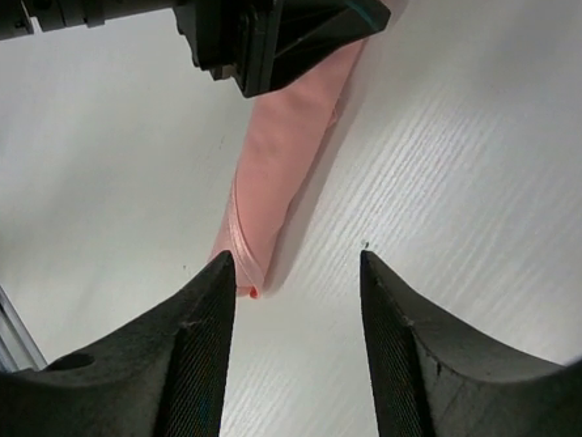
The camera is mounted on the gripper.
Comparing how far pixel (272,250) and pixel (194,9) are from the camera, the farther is pixel (272,250).
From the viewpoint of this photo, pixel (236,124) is 0.332 m away.
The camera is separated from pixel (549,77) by 0.222 m.
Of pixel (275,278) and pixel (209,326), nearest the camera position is pixel (209,326).
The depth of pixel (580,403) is 0.037 m.
